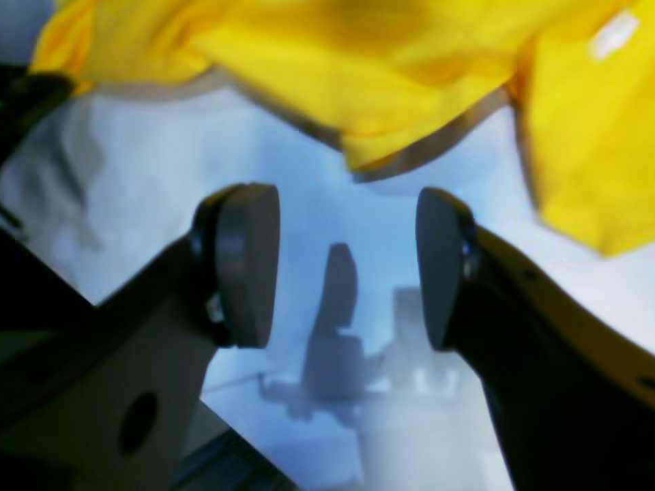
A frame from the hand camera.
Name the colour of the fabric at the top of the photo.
The fabric is bright yellow.
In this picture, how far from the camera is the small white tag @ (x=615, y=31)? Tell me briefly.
From where the picture was taken, the small white tag @ (x=615, y=31) is about 0.147 m away.
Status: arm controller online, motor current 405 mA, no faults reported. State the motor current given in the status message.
405 mA
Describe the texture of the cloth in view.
The cloth looks soft, with loose folds and creases.
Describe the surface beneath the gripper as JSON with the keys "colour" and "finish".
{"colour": "pale bluish white", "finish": "smooth, slightly reflective"}
